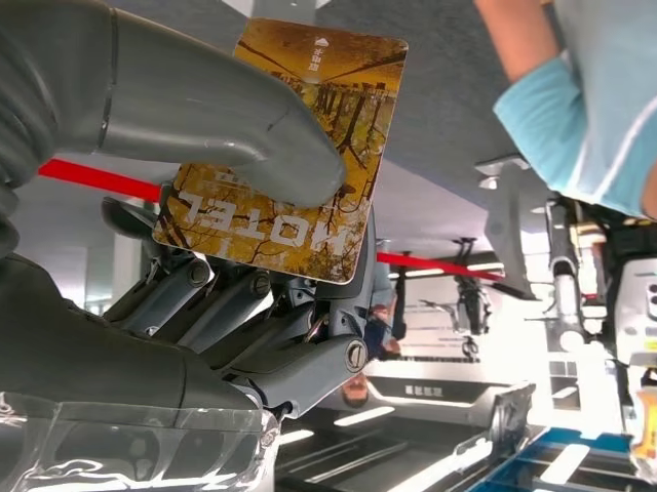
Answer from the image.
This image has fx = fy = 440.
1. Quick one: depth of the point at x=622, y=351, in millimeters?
roughly 1625 millimeters
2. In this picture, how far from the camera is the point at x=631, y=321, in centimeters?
roughly 160.7 centimeters
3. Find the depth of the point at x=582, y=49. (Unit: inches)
roughly 22.3 inches
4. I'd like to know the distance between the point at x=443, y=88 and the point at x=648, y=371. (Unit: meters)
roughly 1.561 meters
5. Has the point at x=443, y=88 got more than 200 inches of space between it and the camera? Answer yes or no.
no
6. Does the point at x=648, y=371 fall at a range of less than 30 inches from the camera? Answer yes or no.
no
